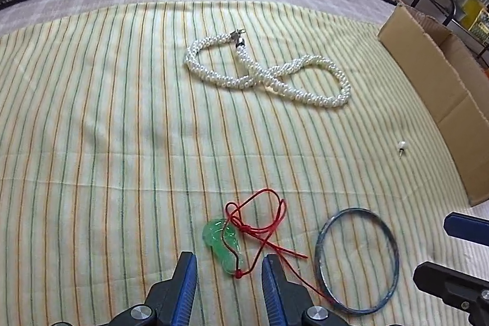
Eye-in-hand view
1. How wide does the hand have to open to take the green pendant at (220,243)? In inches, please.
0.6in
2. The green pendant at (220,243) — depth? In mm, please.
142mm
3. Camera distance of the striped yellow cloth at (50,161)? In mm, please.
138mm
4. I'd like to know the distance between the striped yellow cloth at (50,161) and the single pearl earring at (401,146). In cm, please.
26.4cm
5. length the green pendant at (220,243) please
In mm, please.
28mm
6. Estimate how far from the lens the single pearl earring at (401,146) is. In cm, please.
19.8cm
